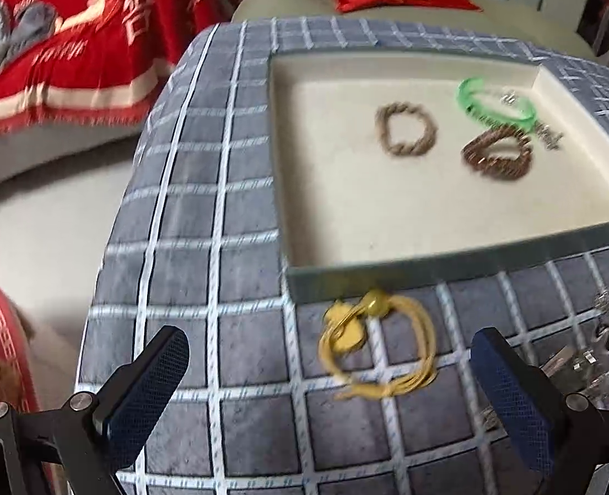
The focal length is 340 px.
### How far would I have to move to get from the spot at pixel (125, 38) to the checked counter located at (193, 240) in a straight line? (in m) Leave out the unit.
0.749

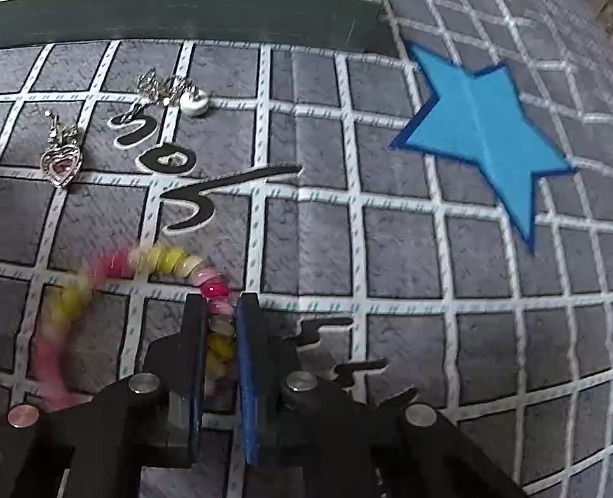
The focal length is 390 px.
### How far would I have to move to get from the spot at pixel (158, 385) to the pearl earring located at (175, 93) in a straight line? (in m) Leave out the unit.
0.130

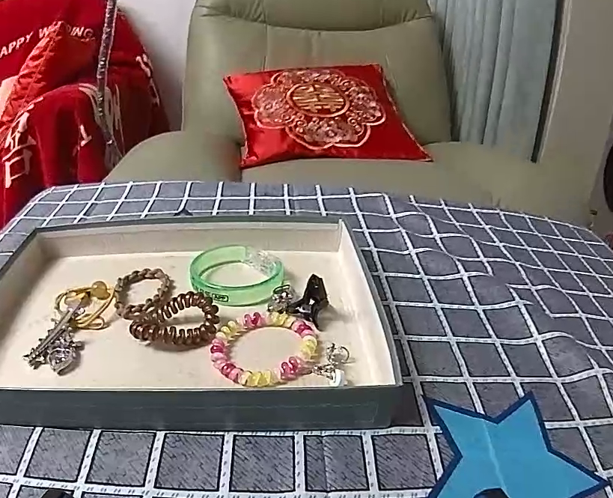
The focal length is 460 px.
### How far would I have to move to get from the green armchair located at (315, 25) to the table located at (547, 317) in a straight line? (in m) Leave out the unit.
1.168

